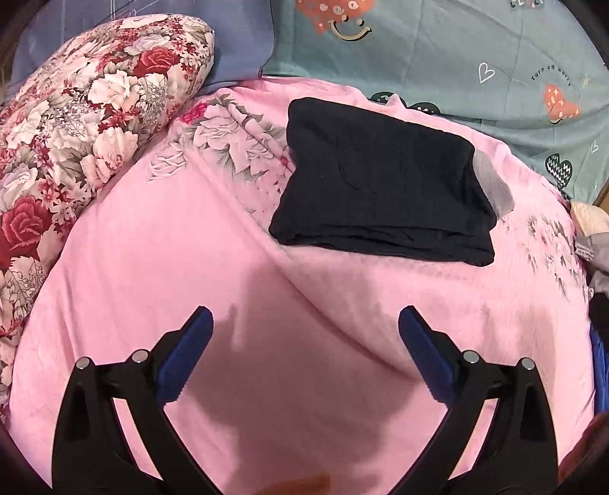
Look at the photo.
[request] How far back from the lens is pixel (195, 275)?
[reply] about 169 mm
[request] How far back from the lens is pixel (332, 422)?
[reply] about 116 mm
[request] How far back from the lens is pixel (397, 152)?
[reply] about 199 mm
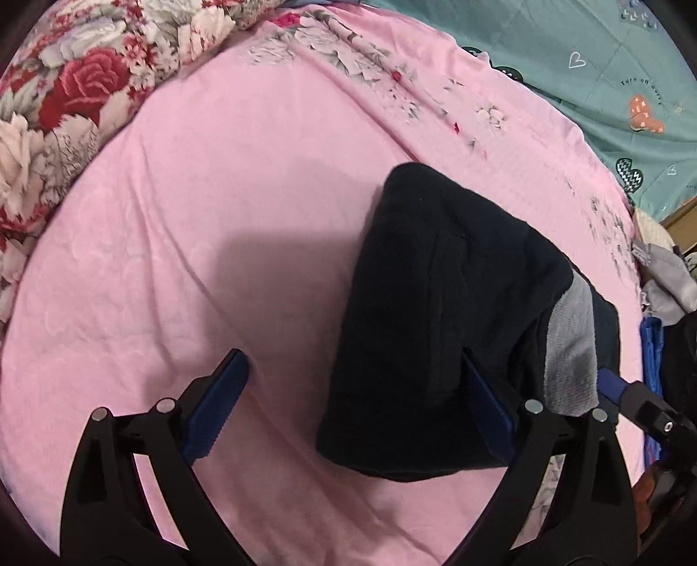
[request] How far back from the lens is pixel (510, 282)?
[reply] about 117 mm
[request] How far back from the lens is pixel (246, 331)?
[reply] about 123 mm
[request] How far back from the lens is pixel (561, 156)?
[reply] about 314 mm
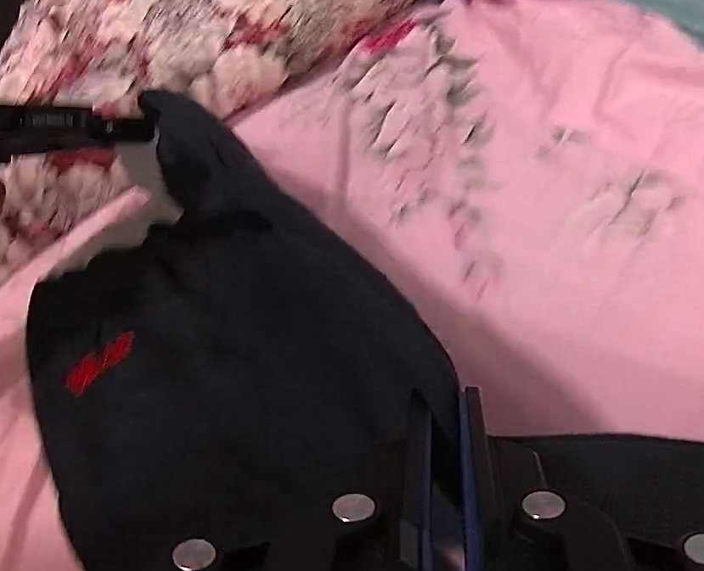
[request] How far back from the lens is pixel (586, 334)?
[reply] about 242 mm
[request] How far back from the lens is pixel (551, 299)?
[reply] about 261 mm
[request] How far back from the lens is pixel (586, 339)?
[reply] about 241 mm
